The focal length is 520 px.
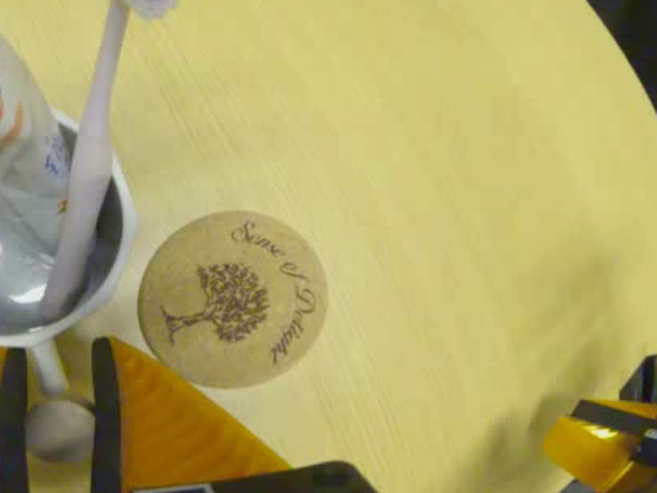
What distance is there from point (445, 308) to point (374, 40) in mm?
208

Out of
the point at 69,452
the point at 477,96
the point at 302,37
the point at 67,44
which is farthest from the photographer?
the point at 477,96

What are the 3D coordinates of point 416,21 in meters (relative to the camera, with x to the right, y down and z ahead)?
(0.085, -0.184, 0.371)

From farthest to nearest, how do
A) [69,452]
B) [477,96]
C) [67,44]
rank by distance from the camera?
[477,96] → [67,44] → [69,452]

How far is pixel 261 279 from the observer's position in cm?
27.6

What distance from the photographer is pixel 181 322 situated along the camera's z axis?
254 millimetres

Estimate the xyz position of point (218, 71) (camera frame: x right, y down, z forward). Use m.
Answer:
(-0.063, -0.119, 0.288)

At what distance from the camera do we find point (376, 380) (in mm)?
301

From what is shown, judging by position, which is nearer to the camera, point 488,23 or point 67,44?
point 67,44

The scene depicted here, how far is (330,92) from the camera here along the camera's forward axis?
12.59 inches

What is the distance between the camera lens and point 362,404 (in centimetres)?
29.5

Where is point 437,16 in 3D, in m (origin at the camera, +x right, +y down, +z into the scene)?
(0.108, -0.193, 0.383)

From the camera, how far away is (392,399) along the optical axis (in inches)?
11.99

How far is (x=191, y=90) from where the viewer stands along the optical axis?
10.98 inches

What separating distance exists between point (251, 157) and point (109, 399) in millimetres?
203

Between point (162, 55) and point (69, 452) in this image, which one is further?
point (162, 55)

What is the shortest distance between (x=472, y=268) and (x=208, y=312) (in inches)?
7.16

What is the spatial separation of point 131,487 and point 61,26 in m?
0.293

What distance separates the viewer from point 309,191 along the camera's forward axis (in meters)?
0.299

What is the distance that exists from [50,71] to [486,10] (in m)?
0.381

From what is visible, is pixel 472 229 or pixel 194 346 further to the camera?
pixel 472 229

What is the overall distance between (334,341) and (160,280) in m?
0.107

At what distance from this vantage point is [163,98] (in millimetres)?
271
